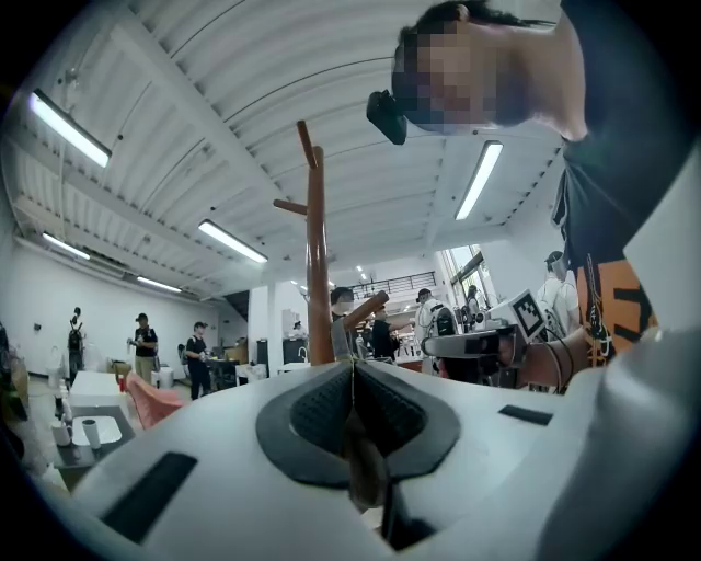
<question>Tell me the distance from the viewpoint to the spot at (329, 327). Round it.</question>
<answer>0.2m</answer>
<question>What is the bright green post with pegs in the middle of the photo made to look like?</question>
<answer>The post is brown, not green, and it looks like a small wooden tree with branches.</answer>
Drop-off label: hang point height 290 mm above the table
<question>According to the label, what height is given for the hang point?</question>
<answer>The label gives the hang point height as 290 mm.</answer>
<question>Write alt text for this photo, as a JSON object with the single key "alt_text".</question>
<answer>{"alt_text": "Wide-angle gripper camera view of a brown pegged stand in a busy white workshop, with a person leaning in from the upper right."}</answer>
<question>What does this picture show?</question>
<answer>A fisheye view from a gripper shows a brown wooden stand with pegs in front of black gripping pads, with a person leaning in at the upper right and several people working in a bright, white-walled workshop.</answer>
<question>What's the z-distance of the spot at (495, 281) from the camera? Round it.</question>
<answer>3.7m</answer>
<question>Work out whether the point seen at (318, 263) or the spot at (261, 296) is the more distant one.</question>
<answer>the spot at (261, 296)</answer>
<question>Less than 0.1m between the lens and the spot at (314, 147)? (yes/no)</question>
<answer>no</answer>
